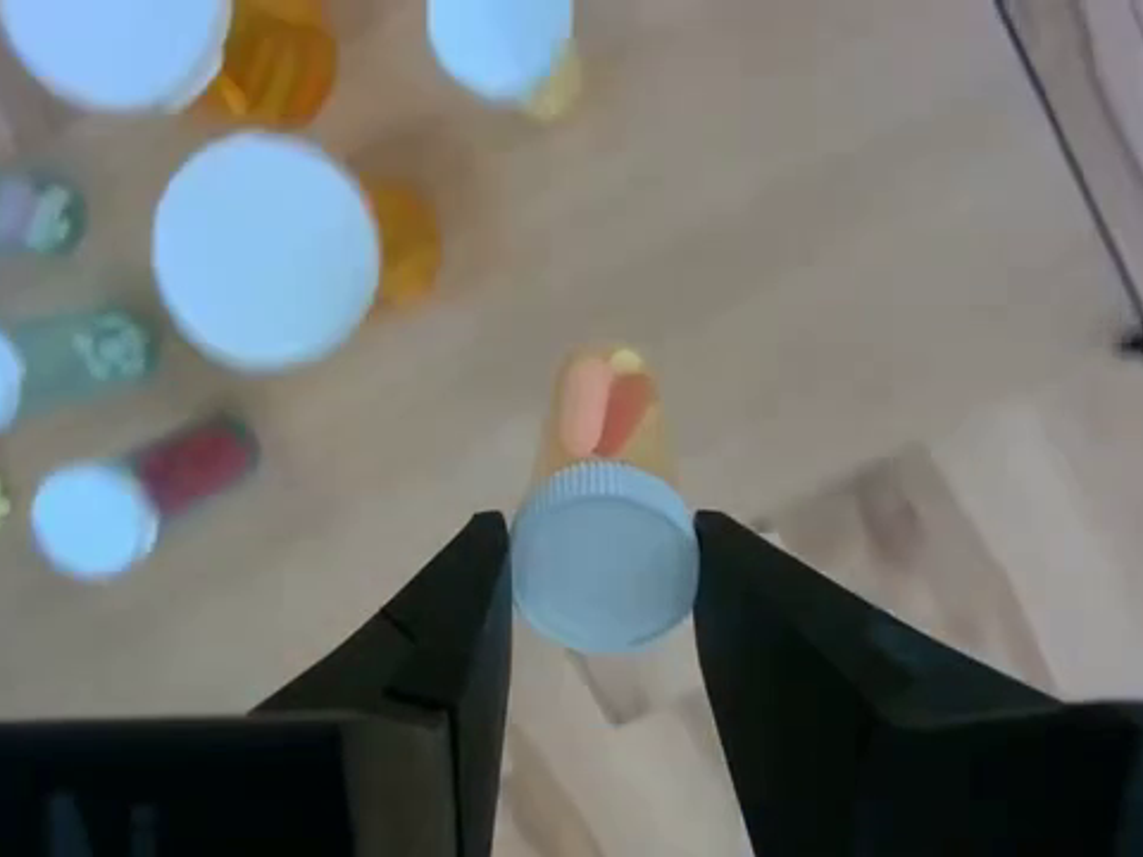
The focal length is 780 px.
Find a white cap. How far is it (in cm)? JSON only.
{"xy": [267, 241], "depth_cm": 15.1}
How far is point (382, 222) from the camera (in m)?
0.196
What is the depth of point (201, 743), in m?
0.034
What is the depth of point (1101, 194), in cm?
22.7
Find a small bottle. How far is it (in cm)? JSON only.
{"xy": [108, 501], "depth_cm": 17.5}
